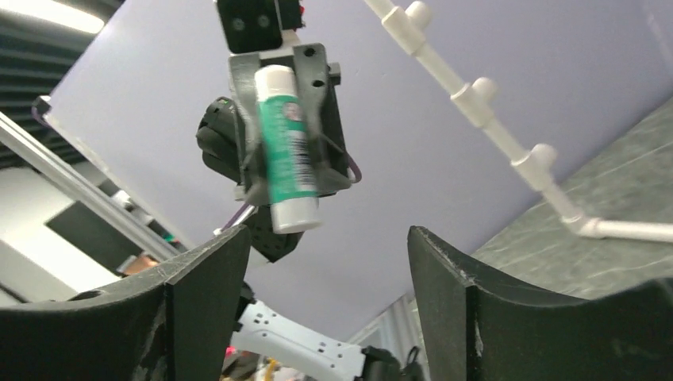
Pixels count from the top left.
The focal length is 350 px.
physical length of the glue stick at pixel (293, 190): 3.0 inches
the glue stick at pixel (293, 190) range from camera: 5.7 inches
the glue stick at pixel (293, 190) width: 0.7 inches
